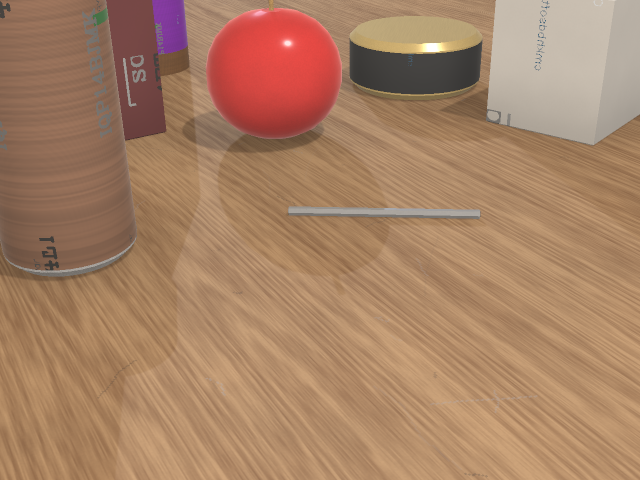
Q: Would the can at (x=415, y=57) be more than 1000 millimetres from the camera in this shot?
A: No
Q: how far away is pixel (x=330, y=23) from the camera in this shot
Answer in a sentence.
A: From the viewpoint of this photo, pixel (x=330, y=23) is 696 millimetres away.
Q: How far from the can at (x=415, y=57) is pixel (x=14, y=70)? Answer in a sentence.
A: Measured in 3D, the distance from pixel (x=14, y=70) to the can at (x=415, y=57) is 272 millimetres.
Q: Which of pixel (x=483, y=60) and pixel (x=244, y=367) is the camera farther from? Answer in a sentence.
A: Looking at pixel (x=483, y=60) and pixel (x=244, y=367), the one further back is pixel (x=483, y=60).
Q: how far between pixel (x=483, y=60) and pixel (x=186, y=4)
Answer in a sentence.
A: A string stretched from pixel (x=483, y=60) to pixel (x=186, y=4) would measure 328 millimetres.
Q: Checking: how far is pixel (x=636, y=319) from pixel (x=330, y=23)? Answer in a sentence.
A: The distance separating pixel (x=636, y=319) and pixel (x=330, y=23) is roughly 476 millimetres.
